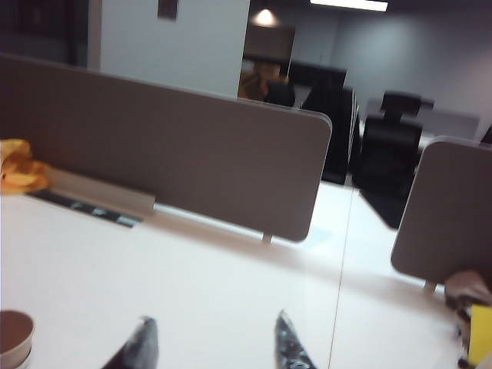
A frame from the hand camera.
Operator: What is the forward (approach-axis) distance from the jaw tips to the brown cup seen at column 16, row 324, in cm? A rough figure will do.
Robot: Around 18 cm to go.
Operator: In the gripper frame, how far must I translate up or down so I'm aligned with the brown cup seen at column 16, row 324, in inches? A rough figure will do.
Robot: The up/down move of the end effector in its own frame that lines it up with the brown cup seen at column 16, row 324 is 10 in down.
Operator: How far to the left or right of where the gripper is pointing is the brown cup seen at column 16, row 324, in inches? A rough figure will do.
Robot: Roughly 10 in left for the brown cup seen at column 16, row 324.
